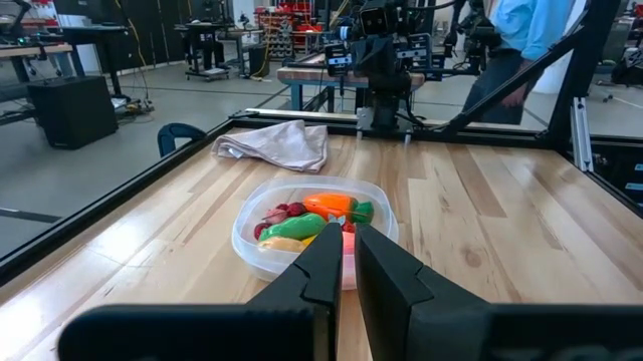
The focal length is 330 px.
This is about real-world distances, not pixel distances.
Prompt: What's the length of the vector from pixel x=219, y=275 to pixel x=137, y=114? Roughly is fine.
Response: 14 ft

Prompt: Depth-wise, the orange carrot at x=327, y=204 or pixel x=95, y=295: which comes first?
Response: Pixel x=95, y=295

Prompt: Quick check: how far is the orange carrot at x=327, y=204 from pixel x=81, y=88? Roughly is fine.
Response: 11 ft

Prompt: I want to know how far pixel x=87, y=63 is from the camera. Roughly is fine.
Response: 12 ft

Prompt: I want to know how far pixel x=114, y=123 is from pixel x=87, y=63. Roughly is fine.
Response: 4 ft

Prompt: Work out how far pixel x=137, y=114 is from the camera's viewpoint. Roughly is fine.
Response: 12 ft

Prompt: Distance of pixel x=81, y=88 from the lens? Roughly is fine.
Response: 10 ft

